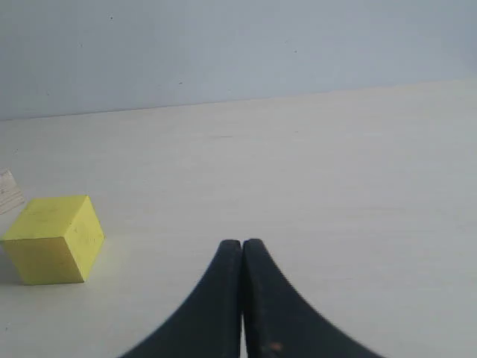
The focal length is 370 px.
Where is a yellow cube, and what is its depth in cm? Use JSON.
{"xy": [54, 238], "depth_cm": 32.0}
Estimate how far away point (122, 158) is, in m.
0.540
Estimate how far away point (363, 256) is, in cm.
34.0
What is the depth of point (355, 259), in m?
0.339
